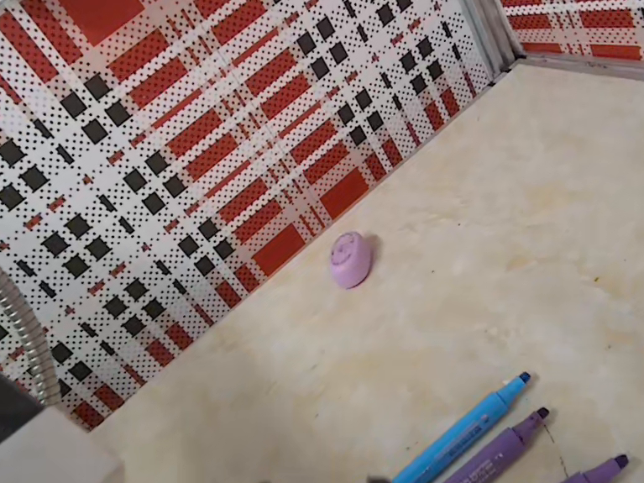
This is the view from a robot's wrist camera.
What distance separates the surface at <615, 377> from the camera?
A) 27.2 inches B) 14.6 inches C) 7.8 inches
B) 14.6 inches
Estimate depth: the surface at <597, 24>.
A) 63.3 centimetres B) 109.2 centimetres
A) 63.3 centimetres
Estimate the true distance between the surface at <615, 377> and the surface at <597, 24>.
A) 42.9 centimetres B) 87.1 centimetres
A) 42.9 centimetres
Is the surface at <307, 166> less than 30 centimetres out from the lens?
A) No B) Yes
A) No
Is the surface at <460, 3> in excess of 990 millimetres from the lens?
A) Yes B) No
B) No
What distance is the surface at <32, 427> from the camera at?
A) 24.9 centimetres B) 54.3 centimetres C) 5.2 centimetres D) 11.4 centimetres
D) 11.4 centimetres
